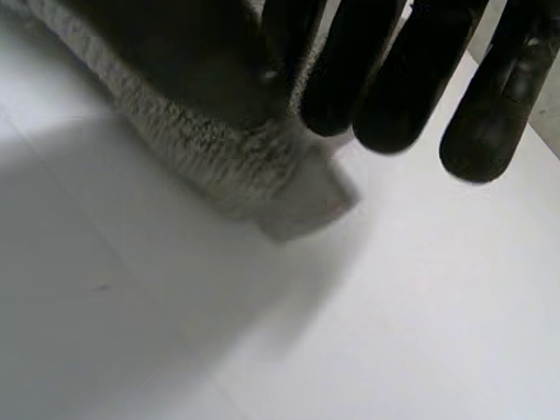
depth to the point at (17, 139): 152 mm
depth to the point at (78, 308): 140 mm
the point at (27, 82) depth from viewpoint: 161 mm
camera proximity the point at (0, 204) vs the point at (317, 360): the point at (0, 204)
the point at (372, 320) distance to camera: 204 mm
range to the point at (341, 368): 183 mm
